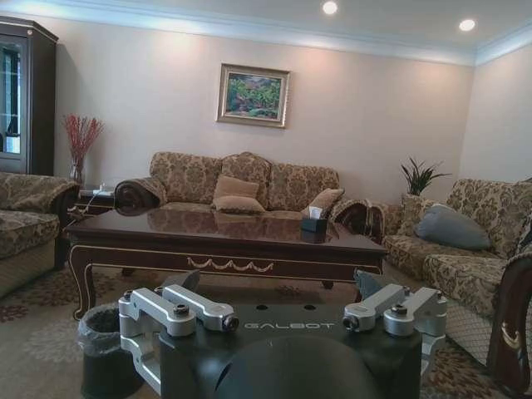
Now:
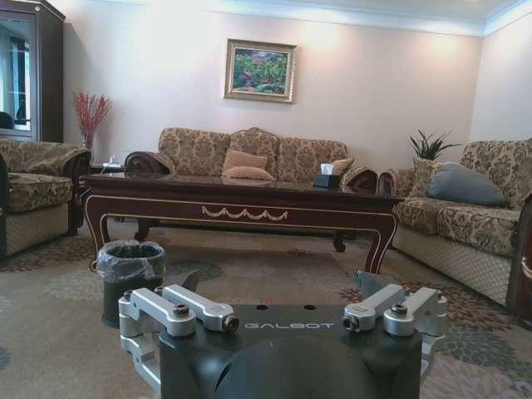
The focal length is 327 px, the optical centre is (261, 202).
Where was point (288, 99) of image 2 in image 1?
[281, 124]
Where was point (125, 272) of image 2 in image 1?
[105, 346]
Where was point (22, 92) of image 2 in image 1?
[14, 115]
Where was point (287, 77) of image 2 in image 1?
[280, 102]
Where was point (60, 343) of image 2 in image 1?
out of view
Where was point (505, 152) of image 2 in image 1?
[492, 195]
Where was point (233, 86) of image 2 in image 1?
[227, 110]
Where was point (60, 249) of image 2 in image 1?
[45, 290]
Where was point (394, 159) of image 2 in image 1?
[386, 185]
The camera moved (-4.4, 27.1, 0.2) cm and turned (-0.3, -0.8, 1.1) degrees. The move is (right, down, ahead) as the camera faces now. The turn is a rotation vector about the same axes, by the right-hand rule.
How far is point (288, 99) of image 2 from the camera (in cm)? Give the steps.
Match in image 1: (281, 124)
Lens distortion: small
With the camera's turn undone = (281, 124) rotated by (0.3, 0.8, -1.1) degrees = (284, 122)
Disparity in y = 122 - 99 = 23 px
Pixels from centre = 122 - 202 = -80 px
Depth = (focal length * move down - pixels from centre * move ahead) / disparity = (327 * 27.1 - (-80) * 0.2) / 23 = (8861.7 - (-16)) / 23 = 8877.7 / 23 = 386.0 cm
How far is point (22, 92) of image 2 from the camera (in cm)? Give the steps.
Match in image 1: (14, 115)
Lens distortion: small
With the camera's turn undone = (14, 115) rotated by (0.3, 0.8, -1.1) degrees = (19, 119)
Disparity in y = 119 - 92 = 27 px
Pixels from centre = 119 - 202 = -83 px
Depth = (focal length * move down - pixels from centre * move ahead) / disparity = (327 * 27.1 - (-83) * 0.2) / 27 = (8861.7 - (-16.6)) / 27 = 8878.3 / 27 = 328.8 cm
